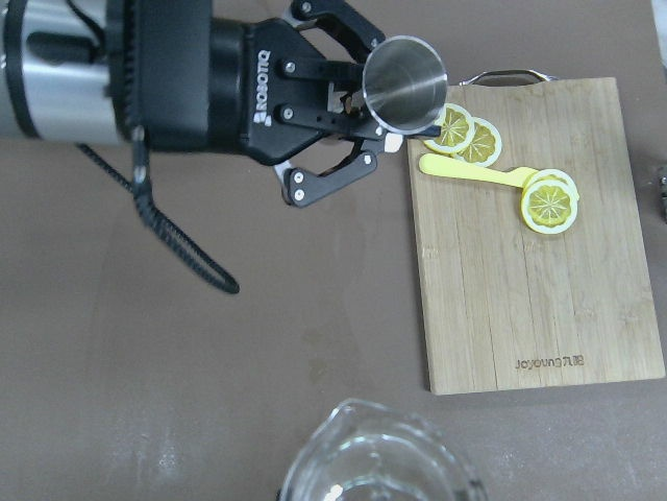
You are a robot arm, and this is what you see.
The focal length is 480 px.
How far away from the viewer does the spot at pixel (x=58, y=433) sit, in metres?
0.480 m, roughly.
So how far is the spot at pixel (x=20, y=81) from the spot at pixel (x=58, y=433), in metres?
Estimated: 0.389 m.
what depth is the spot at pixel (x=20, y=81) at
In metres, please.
The spot at pixel (x=20, y=81) sits about 0.223 m away.
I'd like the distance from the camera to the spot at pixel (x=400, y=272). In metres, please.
Maybe 0.516 m.
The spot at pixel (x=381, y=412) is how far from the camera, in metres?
It's roughly 0.492 m from the lens.
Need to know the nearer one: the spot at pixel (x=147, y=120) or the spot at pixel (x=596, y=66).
Going with the spot at pixel (x=147, y=120).
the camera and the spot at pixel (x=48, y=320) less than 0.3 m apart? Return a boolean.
false
